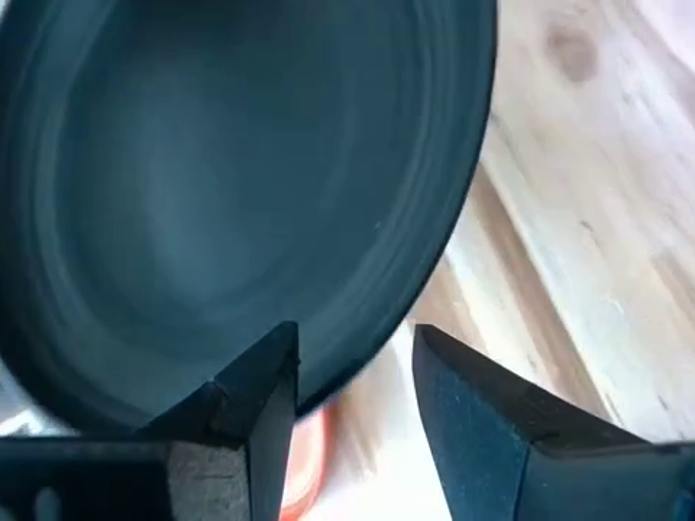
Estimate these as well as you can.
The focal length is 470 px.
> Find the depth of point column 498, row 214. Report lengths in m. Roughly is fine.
Approximately 0.27 m.
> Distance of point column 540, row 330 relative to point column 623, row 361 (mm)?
Approximately 40 mm.
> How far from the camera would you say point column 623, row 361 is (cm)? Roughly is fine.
Approximately 24 cm.
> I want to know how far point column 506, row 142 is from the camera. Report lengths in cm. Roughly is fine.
Approximately 27 cm.
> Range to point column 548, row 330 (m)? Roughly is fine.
Approximately 0.26 m.
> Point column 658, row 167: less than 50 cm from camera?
Yep.
